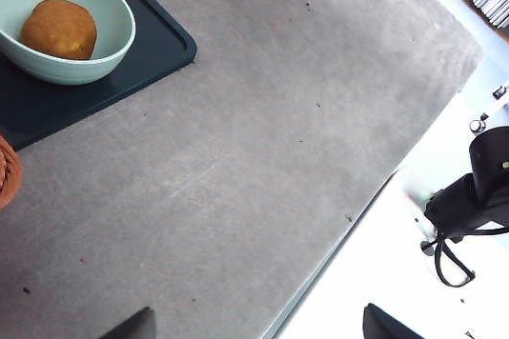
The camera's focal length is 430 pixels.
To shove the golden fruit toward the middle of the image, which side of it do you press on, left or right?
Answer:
Left
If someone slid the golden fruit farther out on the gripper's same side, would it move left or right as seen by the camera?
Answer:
Left
